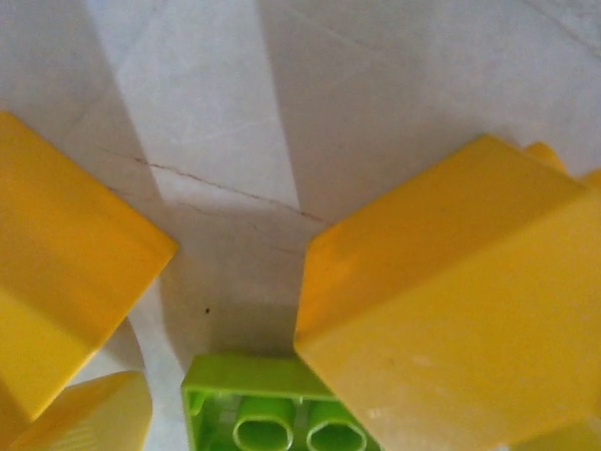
Starting at the camera, which would the arm touch after the shorter straight move, the yellow-orange brick @ column 461, row 301 or the upturned green brick @ column 285, row 426? -> the yellow-orange brick
For someone facing the lens head-on, which arm, left or right, could reach the yellow-orange brick @ column 461, row 301 without crossing their body? -> left
If the two objects were actually the same size, which would look bigger in the image, the yellow-orange brick @ column 461, row 301 or the upturned green brick @ column 285, row 426? -> the yellow-orange brick
In a horizontally flipped copy of this photo, which side would the upturned green brick @ column 285, row 426 be on compared with the yellow-orange brick @ column 461, row 301, left or right? -> right
Which is nearer to bumping into the bottom border of the picture: the upturned green brick @ column 285, row 426 or the yellow-orange brick @ column 461, row 301? -> the upturned green brick
